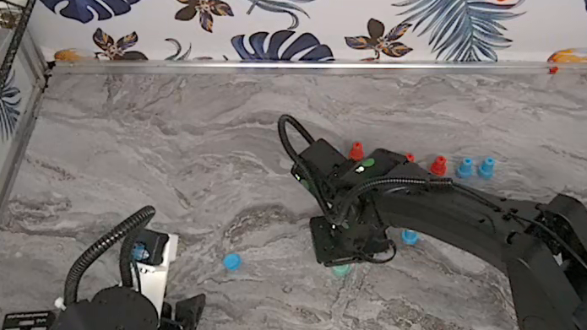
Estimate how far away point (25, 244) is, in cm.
100.1
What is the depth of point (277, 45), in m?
1.261
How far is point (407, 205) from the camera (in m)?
0.654
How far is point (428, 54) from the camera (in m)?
1.271
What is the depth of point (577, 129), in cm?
114.7
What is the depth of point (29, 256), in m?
0.989
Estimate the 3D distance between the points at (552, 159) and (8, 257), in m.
0.919
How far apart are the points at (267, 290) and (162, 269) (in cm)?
36.7
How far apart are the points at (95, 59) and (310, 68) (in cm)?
44.0
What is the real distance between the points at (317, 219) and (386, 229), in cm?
20.0
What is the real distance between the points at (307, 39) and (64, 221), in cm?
55.8
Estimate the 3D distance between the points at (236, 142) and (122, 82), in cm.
27.4
